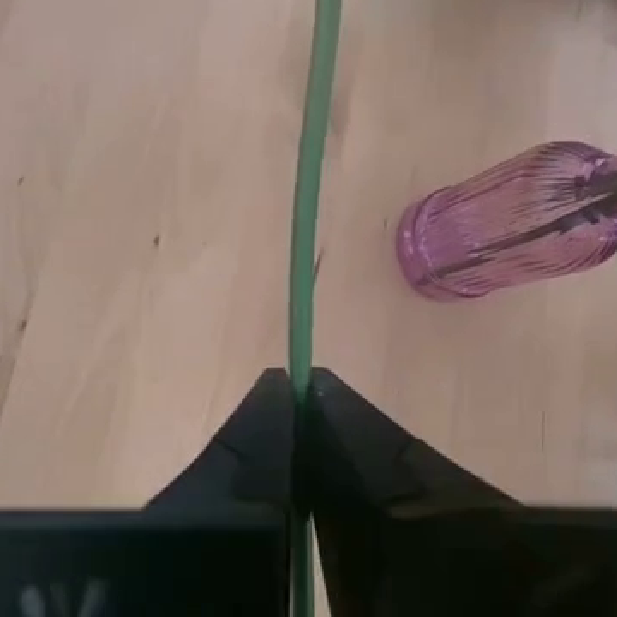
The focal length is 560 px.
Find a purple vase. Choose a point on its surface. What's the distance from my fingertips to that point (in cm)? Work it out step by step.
Where the fingertips would meet: at (280, 398), depth ≈ 10.9 cm
Purple vase: at (515, 228), depth ≈ 25.3 cm
Forward = object depth - fingertip depth = 25.3 - 10.9 = 14.4 cm
Right of the fingertips ≈ 12.1 cm
Down from the fingertips ≈ -5.3 cm
Straight-line distance = √(forward² + right² + down²) = √(14.4² + 12.1² + (-5.3)²) = 19.5 cm
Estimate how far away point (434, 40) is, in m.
0.35
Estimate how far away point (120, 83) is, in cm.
27.9
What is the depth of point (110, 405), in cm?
25.6
